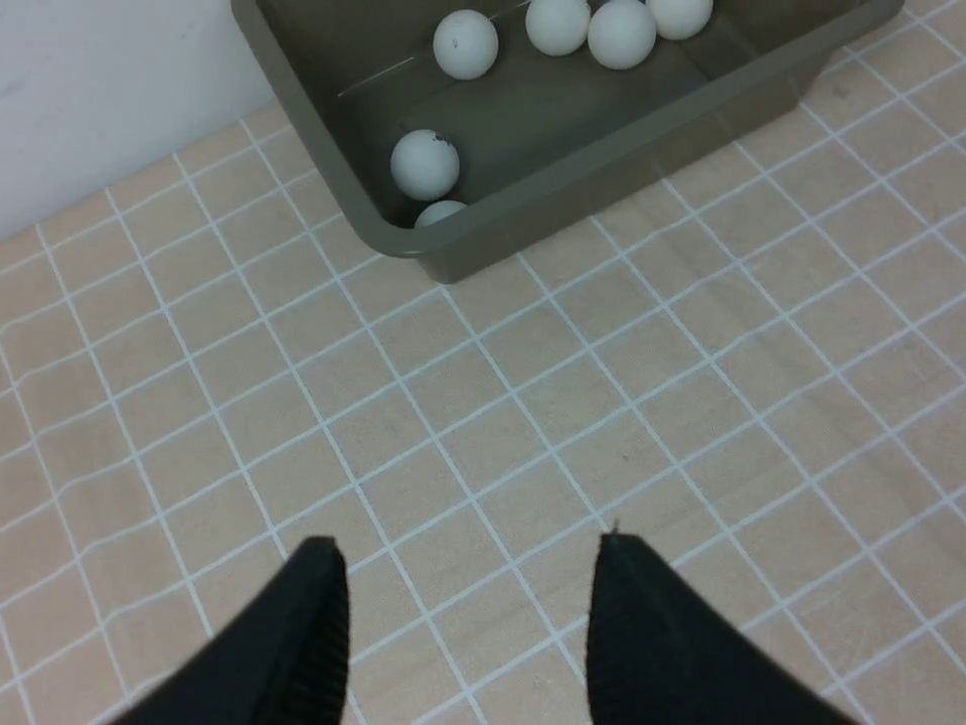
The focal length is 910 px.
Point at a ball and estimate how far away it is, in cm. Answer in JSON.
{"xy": [464, 33], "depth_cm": 54.6}
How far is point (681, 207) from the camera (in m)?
0.518
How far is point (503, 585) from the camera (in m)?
0.438
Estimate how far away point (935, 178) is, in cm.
50.6
